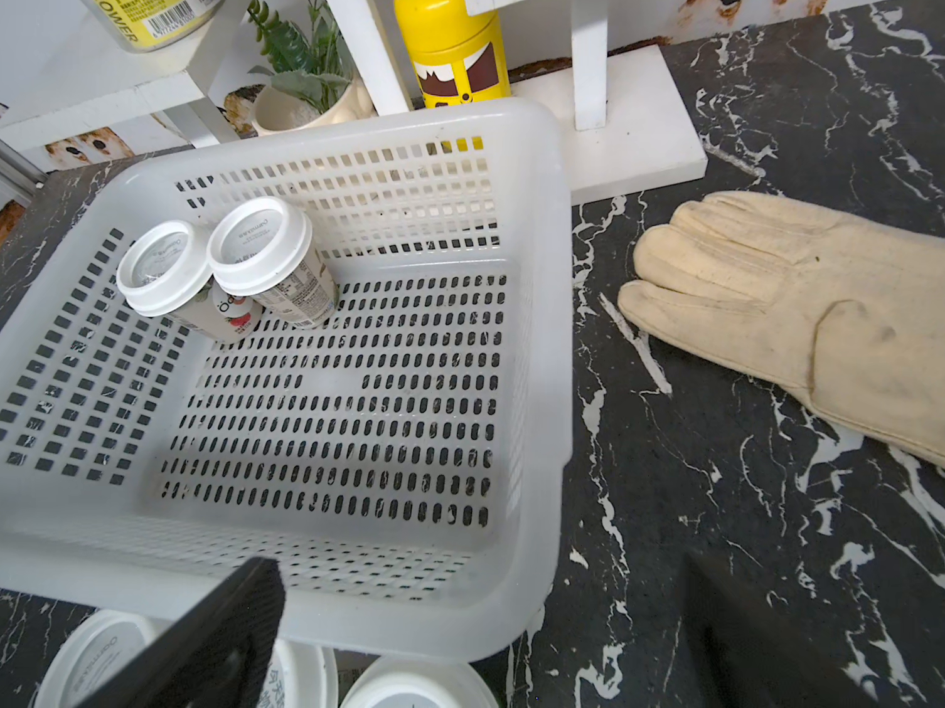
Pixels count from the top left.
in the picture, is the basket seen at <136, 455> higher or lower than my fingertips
higher

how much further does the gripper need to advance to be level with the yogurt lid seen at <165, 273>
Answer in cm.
20.7

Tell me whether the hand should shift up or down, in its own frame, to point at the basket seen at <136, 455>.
down

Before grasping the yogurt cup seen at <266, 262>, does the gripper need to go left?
yes

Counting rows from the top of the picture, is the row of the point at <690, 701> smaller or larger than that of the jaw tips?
larger

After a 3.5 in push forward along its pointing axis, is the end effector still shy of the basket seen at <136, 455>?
yes

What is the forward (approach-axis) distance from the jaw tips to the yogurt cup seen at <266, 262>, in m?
0.200

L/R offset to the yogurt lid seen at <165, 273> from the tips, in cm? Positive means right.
-21.3

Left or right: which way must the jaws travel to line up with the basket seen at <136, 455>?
left

